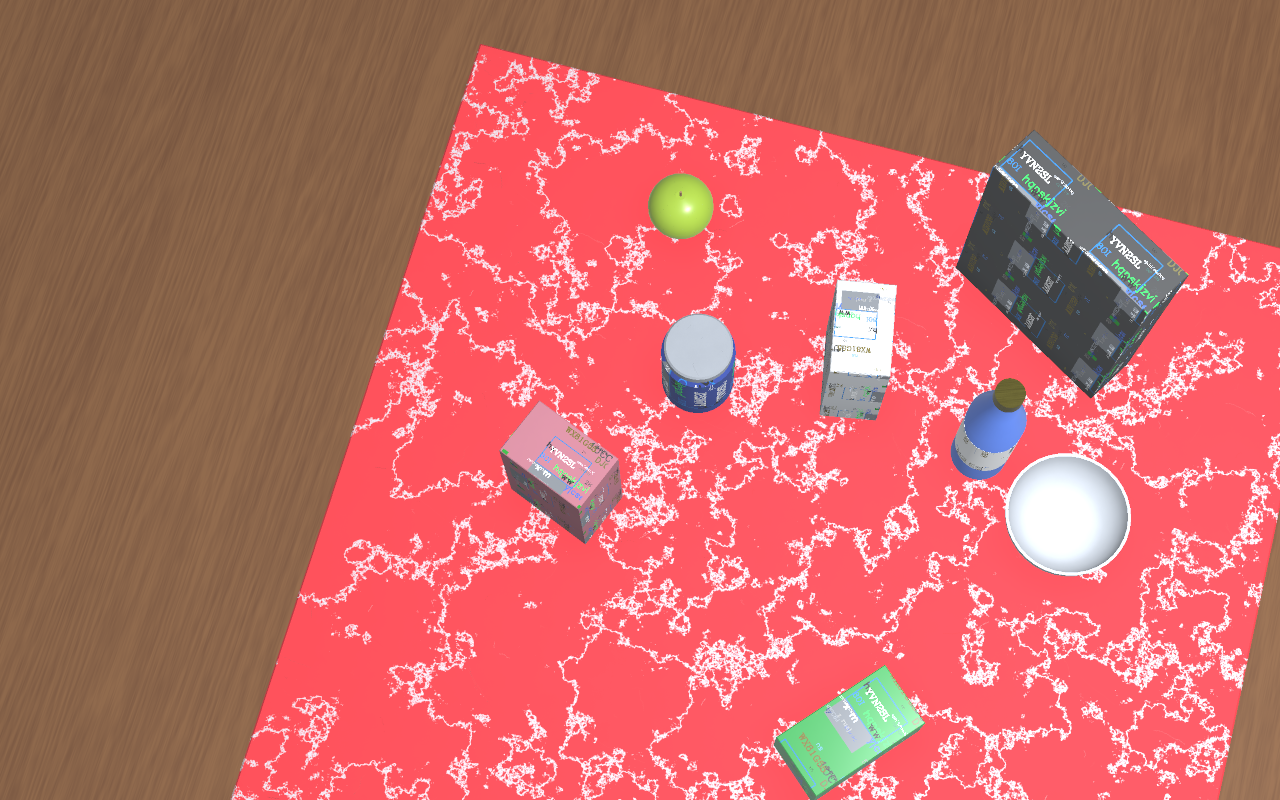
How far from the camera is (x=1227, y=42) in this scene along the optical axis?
3450 mm

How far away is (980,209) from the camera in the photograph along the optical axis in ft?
7.19

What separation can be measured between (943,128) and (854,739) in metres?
1.49

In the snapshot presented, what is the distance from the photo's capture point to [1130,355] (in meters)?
2.28

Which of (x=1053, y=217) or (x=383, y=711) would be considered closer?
(x=1053, y=217)

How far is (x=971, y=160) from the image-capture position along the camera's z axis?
340.3cm

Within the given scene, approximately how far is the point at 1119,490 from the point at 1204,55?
1415 millimetres

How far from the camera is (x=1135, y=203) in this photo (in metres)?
3.38

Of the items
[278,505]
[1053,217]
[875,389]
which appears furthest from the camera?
[278,505]

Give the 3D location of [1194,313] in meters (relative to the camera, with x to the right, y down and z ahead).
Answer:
(0.602, -0.094, 2.353)

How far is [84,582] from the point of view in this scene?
3.24 metres

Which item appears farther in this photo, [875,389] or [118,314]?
[118,314]

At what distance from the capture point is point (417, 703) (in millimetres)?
2253

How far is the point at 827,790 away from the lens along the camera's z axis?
85.87 inches

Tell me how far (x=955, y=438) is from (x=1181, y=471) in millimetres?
249

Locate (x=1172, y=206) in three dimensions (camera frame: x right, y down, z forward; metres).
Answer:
(0.829, -0.301, 3.376)

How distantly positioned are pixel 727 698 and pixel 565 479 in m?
0.30
